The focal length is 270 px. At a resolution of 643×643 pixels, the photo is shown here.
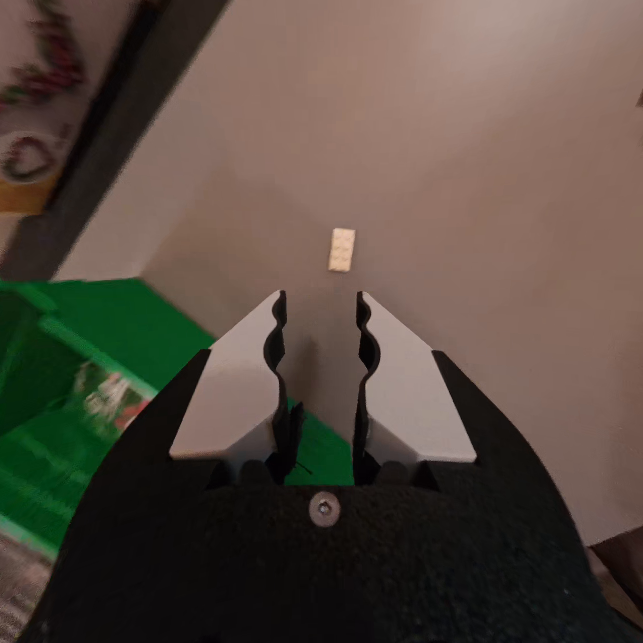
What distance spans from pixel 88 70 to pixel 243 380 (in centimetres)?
25.8

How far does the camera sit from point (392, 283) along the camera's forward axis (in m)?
0.223

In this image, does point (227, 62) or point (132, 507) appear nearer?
point (132, 507)

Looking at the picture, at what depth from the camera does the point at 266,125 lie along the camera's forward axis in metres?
0.197

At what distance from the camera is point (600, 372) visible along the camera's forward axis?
0.741ft

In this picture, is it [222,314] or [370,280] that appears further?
[222,314]

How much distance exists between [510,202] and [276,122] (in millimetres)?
179

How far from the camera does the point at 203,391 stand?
0.077 meters

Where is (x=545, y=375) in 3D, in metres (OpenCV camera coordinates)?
(0.193, 0.047, 0.232)

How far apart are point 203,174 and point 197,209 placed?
0.027 m

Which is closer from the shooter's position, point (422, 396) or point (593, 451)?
point (422, 396)

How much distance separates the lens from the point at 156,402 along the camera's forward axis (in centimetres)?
7.4

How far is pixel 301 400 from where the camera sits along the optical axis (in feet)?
0.883

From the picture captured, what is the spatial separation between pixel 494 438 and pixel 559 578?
2.6 centimetres

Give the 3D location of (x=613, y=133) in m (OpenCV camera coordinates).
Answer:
(0.190, -0.123, 0.176)

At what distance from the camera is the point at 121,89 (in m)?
0.199

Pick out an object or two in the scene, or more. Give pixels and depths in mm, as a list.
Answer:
- table [487,174]: 191 mm

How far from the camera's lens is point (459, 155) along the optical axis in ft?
0.622
